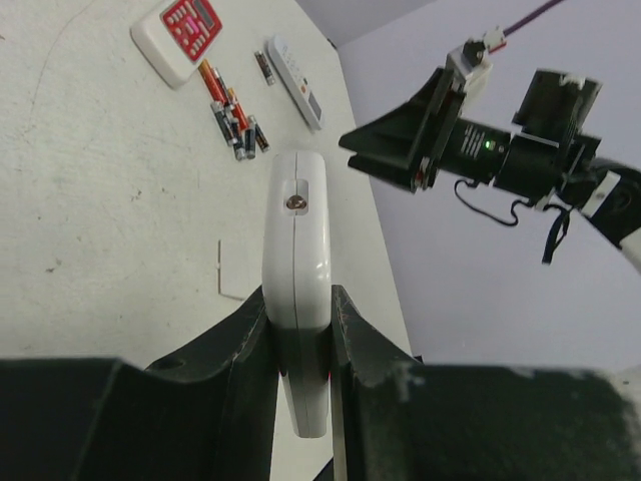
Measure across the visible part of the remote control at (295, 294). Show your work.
Actual size: about 1.7 cm
Edges: (262, 294), (331, 294)
Size in the image = 331 - 262 = 69 px
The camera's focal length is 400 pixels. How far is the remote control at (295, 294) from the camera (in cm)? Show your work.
Depth = focal length * actual size / size in the image = 400 * 1.7 / 69 = 9.9 cm
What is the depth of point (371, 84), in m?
0.89
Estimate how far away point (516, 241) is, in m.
0.75
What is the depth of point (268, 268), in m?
0.10
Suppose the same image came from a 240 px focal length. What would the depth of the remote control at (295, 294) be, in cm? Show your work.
Depth = focal length * actual size / size in the image = 240 * 1.7 / 69 = 5.9 cm
